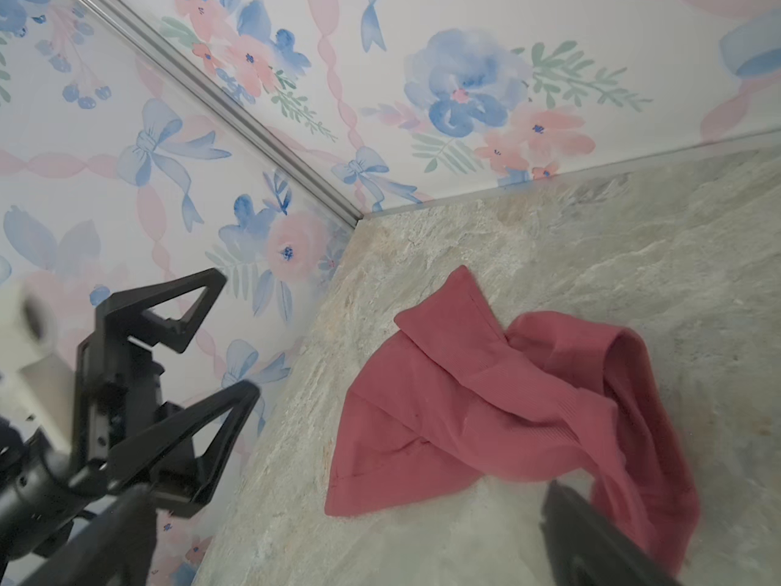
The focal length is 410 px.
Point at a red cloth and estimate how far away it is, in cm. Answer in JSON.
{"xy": [529, 403], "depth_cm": 32.9}
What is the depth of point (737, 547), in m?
0.252
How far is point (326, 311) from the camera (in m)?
0.766
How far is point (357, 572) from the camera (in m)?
0.446
